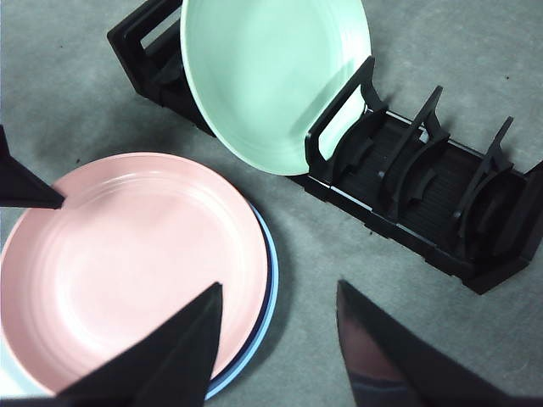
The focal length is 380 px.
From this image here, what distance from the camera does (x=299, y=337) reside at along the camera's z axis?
12.00 inches

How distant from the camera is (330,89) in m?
0.373

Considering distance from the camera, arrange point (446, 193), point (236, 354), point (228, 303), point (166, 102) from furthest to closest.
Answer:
1. point (166, 102)
2. point (446, 193)
3. point (228, 303)
4. point (236, 354)

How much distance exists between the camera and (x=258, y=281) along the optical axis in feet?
1.019

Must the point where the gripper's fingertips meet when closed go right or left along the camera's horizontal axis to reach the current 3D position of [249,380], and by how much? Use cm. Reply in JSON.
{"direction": "left", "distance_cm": 2.3}

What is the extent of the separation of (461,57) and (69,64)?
1.485ft

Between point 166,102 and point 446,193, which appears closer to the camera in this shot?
point 446,193

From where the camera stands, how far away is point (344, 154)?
35.4 cm

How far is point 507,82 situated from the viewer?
1.342 feet

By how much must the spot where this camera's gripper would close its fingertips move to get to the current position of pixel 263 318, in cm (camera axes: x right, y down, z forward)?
(-1.2, 6.0, 17.2)

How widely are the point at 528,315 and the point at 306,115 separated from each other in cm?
24.9

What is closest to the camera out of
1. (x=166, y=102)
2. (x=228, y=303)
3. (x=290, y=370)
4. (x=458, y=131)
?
(x=290, y=370)

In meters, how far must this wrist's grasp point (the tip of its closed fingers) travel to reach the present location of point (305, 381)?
0.199

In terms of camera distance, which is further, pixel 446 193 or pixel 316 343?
pixel 446 193

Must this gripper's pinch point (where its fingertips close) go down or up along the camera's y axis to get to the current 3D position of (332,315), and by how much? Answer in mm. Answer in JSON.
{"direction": "down", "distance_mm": 63}

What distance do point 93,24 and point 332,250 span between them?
1.364 feet

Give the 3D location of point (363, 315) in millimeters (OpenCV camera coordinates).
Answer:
(21, 28, 94)

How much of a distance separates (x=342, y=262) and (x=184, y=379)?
0.256 m

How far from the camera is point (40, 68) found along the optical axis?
45.6 cm

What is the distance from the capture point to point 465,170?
35.5 cm

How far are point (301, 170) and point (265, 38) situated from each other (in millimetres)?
118

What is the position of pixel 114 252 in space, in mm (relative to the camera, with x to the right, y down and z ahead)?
(-144, 44, 339)

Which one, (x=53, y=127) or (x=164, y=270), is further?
(x=53, y=127)

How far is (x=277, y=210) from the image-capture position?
1.168ft

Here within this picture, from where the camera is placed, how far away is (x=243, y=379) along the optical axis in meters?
0.293

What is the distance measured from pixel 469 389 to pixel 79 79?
19.36 inches

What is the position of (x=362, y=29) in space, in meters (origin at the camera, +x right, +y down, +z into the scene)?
(0.080, -0.163, 0.362)
